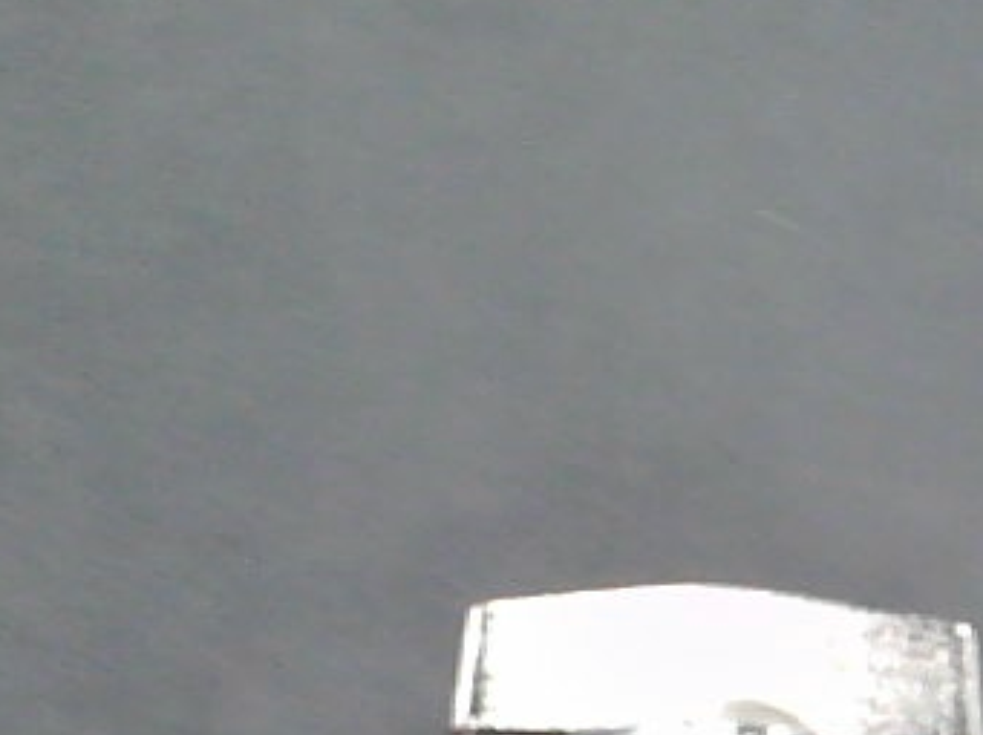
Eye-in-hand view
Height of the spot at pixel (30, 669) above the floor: 0.0 inches.
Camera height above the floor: 16.7 inches.
